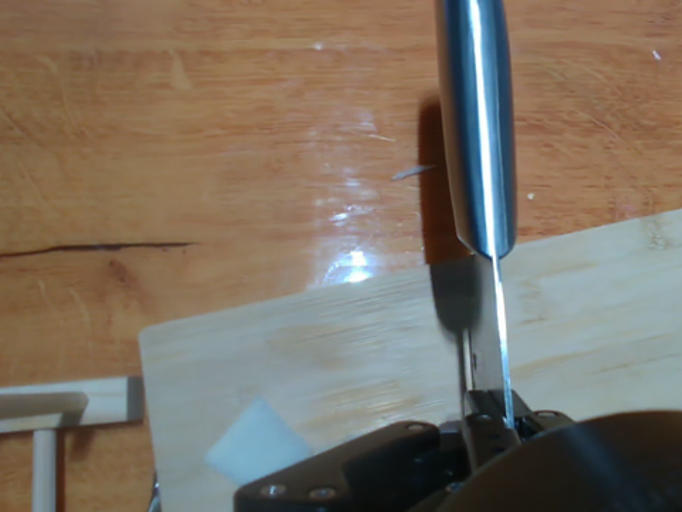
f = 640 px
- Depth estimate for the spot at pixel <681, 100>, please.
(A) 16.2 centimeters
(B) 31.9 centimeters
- (B) 31.9 centimeters
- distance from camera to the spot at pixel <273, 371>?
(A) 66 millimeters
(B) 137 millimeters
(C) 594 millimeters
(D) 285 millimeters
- (D) 285 millimeters
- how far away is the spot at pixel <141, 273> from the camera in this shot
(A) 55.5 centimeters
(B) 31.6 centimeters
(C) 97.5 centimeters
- (B) 31.6 centimeters
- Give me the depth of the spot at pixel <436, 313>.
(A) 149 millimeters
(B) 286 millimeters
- (B) 286 millimeters
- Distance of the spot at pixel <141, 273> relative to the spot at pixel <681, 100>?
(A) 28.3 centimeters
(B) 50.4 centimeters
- (A) 28.3 centimeters
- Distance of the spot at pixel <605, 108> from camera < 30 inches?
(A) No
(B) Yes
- (B) Yes
